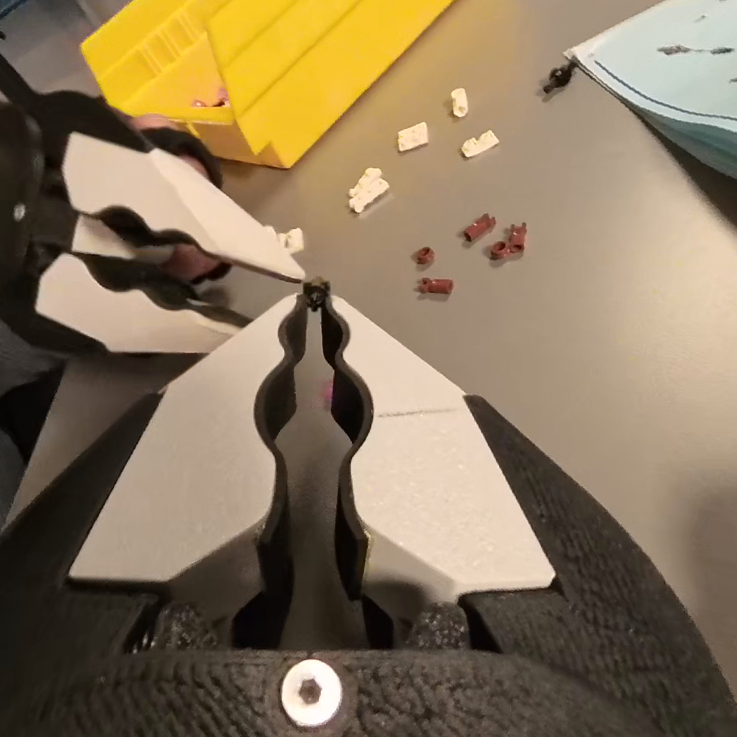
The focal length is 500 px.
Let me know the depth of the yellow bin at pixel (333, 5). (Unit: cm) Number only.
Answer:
29.7
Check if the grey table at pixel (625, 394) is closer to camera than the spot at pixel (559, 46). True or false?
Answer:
true
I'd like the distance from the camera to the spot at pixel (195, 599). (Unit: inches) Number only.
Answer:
2.6
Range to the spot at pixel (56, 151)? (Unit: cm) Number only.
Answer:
16.4
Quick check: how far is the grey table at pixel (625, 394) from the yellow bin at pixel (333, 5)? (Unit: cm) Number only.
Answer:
28.4
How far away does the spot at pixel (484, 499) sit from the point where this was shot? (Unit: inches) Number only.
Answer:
3.1
